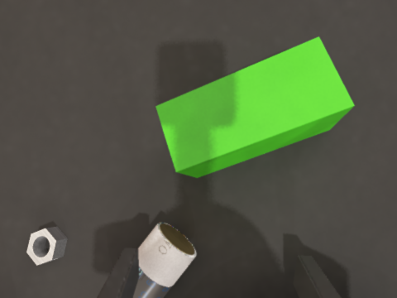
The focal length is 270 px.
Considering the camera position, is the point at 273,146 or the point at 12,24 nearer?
the point at 273,146

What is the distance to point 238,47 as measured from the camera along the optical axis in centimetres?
16.5

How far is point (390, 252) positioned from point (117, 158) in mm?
156

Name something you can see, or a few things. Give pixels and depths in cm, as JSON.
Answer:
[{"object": "nut", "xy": [40, 245], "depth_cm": 16.8}, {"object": "battery", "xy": [162, 261], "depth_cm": 12.8}, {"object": "block", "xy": [255, 110], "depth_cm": 11.5}]

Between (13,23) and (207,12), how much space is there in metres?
0.160

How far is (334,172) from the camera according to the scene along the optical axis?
0.141 m

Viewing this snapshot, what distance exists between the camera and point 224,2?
0.565 ft

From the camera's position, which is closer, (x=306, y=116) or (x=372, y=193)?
(x=306, y=116)

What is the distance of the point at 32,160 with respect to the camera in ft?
0.609

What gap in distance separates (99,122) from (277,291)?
0.478ft

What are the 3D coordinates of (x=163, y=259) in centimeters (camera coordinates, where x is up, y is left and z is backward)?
(-5.3, 1.7, -12.8)

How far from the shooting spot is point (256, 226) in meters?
0.145

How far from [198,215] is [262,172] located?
4.4 cm

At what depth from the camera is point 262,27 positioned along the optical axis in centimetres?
16.3

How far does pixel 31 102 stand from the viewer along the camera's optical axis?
0.195m

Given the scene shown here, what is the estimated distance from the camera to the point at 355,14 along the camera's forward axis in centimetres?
15.2

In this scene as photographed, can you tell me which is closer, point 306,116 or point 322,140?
point 306,116

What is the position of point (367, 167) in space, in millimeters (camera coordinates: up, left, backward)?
(-10, -85, -138)
